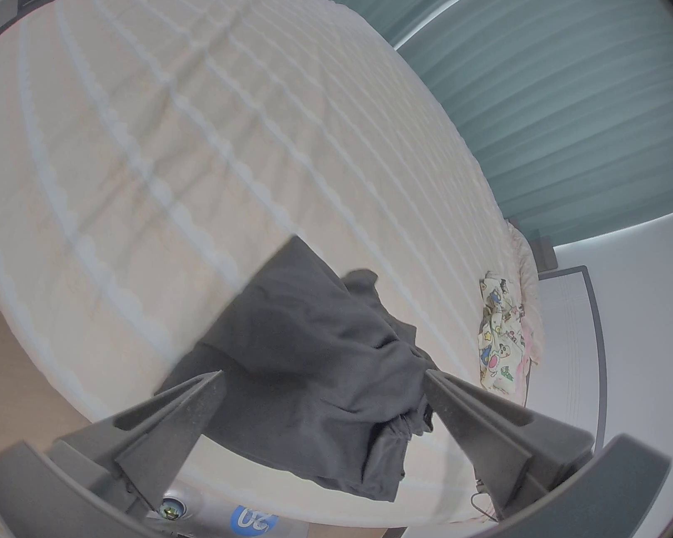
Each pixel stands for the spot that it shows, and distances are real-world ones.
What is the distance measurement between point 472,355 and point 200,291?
53.4 centimetres

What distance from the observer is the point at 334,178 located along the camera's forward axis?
10.40 inches

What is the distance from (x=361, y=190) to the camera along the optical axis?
11.52 inches

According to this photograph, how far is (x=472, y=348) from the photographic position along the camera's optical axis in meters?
0.432

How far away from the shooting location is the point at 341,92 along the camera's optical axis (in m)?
0.332

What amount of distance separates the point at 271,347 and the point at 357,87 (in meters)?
0.506

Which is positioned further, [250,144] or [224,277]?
[250,144]

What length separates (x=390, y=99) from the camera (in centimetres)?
46.6

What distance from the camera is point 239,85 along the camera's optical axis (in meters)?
0.202

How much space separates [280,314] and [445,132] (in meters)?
0.923

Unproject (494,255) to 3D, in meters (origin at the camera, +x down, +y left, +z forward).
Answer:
(-0.053, -0.596, 0.712)

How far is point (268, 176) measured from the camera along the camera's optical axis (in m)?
0.206

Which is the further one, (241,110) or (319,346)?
(241,110)

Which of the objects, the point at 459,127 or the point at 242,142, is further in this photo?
the point at 459,127

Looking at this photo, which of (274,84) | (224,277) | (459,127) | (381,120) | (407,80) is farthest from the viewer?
(459,127)

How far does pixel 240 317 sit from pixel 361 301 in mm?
124

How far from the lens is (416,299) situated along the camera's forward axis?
32.1cm

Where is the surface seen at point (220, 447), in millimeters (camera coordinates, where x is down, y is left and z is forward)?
(143, 90, 125)

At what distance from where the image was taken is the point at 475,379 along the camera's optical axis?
1.388 feet

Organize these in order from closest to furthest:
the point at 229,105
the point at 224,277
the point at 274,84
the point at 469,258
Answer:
the point at 224,277, the point at 229,105, the point at 274,84, the point at 469,258

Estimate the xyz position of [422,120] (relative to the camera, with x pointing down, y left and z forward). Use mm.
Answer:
(-464, -273, 573)

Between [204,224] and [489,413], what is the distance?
0.208 meters

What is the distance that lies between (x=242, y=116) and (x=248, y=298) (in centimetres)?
20.1
